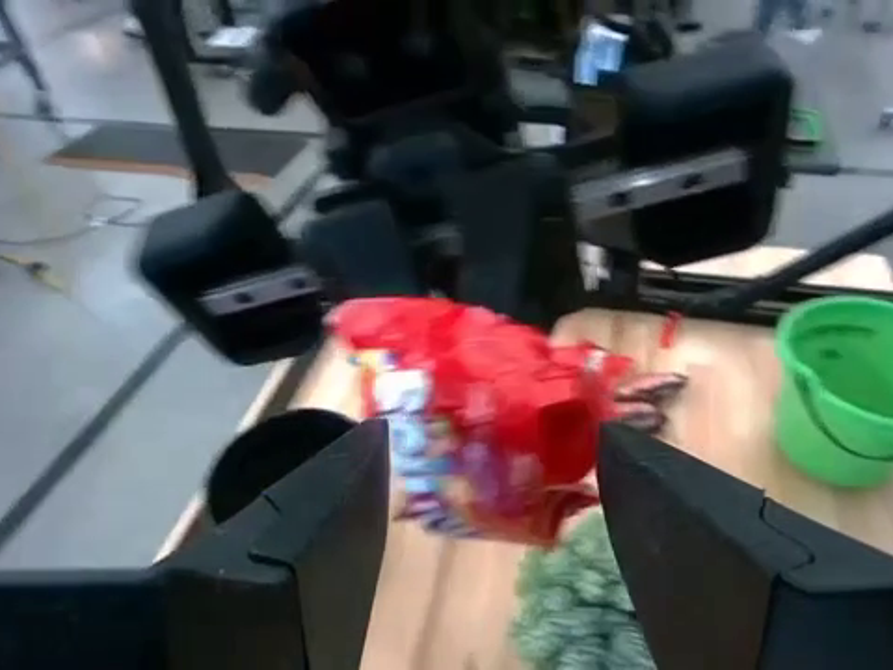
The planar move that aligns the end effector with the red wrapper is 0.0 inches left and 0.3 inches up.
